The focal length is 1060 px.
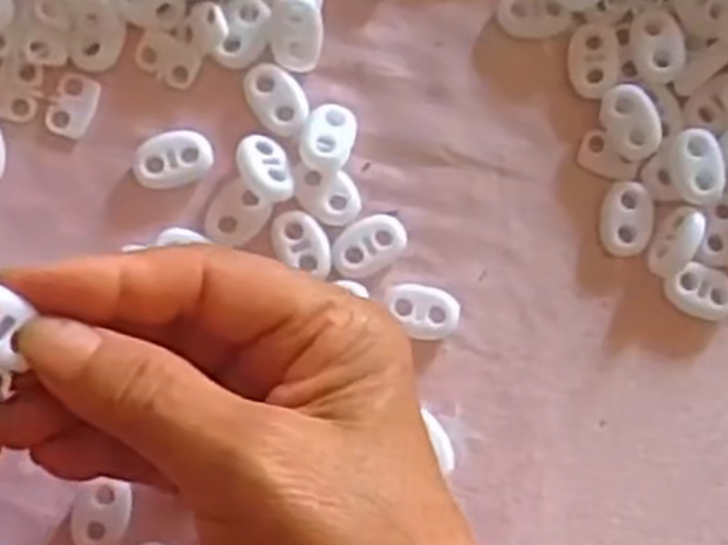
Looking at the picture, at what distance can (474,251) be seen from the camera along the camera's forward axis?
31.6 cm

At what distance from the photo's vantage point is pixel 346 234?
1.020 ft

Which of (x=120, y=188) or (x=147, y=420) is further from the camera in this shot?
(x=120, y=188)

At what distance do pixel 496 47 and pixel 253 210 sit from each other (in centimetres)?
8.9

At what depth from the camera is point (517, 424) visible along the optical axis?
31.1cm

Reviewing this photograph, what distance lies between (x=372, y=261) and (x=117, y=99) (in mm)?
89

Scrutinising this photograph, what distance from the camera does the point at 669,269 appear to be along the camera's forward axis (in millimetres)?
309

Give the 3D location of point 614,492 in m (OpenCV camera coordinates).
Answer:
(0.074, 0.065, 0.309)

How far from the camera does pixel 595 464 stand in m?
0.310

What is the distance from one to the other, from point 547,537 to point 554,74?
139 millimetres

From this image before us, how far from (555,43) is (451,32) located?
0.105 feet

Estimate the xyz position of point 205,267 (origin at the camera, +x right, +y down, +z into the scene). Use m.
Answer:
(-0.036, -0.001, 0.246)

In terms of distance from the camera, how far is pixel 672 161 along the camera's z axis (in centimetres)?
31.3

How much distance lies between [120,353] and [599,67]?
16.8 cm

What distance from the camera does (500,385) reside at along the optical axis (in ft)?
1.023

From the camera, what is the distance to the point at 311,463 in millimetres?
222

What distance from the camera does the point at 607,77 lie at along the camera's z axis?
0.315m

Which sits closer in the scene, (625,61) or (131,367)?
(131,367)

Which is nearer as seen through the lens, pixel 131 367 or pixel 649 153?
pixel 131 367

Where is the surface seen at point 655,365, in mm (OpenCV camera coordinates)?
(88, 28, 315)

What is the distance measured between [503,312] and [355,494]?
0.107 metres
